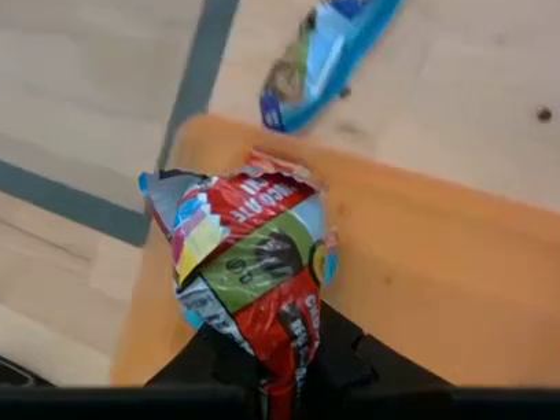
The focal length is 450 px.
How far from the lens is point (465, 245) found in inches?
11.05

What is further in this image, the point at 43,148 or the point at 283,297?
the point at 43,148

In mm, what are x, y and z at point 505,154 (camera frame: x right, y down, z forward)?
(130, -32, 278)

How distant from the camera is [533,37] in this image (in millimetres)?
276

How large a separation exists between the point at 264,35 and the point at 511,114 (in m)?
0.160

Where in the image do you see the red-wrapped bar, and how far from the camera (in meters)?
(254, 264), 0.076 meters

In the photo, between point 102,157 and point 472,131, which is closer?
point 472,131

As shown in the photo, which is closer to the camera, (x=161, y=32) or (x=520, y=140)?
(x=520, y=140)

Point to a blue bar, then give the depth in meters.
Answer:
(330, 44), 0.277 meters

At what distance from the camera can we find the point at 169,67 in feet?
1.047

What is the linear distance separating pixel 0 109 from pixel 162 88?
15.2cm

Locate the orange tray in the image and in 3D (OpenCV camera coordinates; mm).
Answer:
(439,299), at (96, 55, 283)

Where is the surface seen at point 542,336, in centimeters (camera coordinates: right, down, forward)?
(14.8, 7.3, 27.1)

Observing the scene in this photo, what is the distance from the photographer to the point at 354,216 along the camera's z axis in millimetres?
293

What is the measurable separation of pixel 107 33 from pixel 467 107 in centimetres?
25.9

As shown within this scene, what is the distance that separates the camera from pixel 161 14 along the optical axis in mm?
321

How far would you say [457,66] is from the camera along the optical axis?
283 mm

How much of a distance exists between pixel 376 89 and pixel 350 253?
0.105 m

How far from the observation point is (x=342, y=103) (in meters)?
0.296

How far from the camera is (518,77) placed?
27.7 cm
